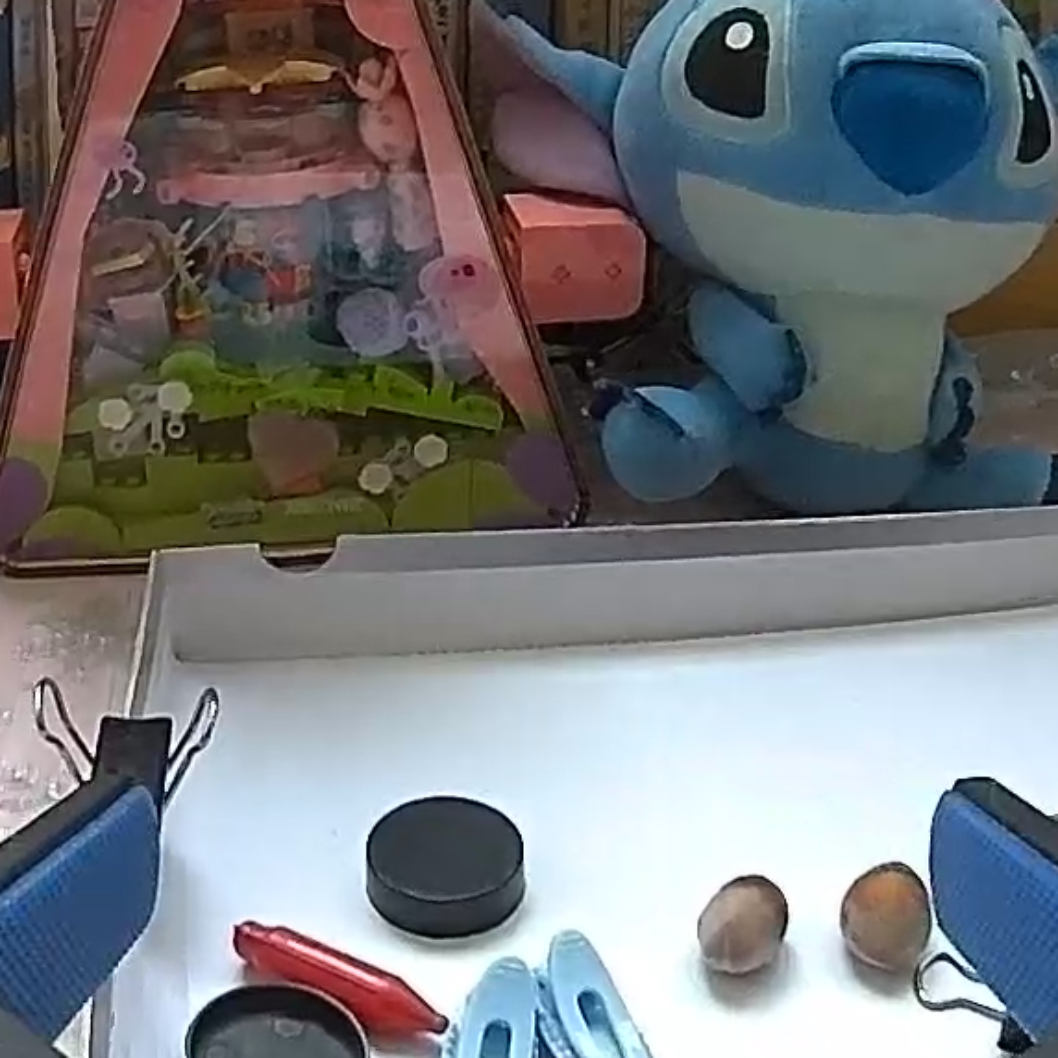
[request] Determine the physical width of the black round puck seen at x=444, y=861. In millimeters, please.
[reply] 32 mm.
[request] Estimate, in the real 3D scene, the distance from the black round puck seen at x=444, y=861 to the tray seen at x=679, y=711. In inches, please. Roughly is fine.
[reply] 4 in.
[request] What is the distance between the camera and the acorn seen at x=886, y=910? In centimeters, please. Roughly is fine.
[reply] 27 cm.
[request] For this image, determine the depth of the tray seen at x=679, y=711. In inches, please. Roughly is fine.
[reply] 14 in.
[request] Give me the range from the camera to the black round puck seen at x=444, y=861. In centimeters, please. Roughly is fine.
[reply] 28 cm.
